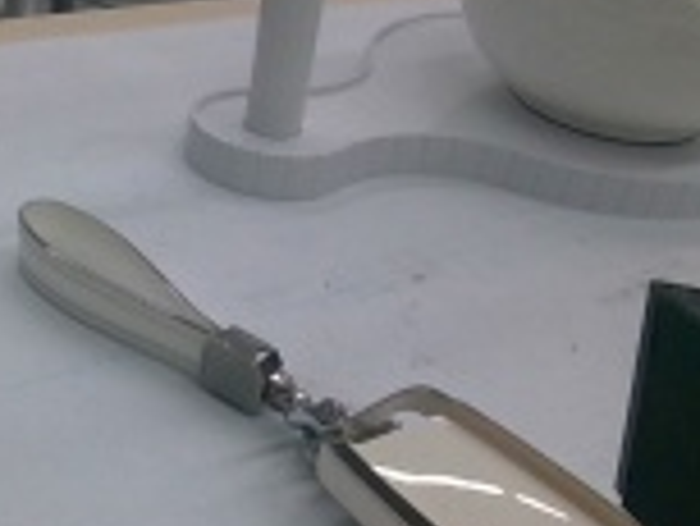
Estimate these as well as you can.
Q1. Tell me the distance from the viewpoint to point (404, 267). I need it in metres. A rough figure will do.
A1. 0.31

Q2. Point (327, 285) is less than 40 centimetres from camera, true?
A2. Yep.

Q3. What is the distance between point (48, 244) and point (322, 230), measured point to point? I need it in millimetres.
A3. 96

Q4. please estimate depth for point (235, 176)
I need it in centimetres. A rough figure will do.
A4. 33

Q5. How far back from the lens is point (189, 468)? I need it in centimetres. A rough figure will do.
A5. 22

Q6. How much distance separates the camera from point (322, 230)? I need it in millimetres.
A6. 320

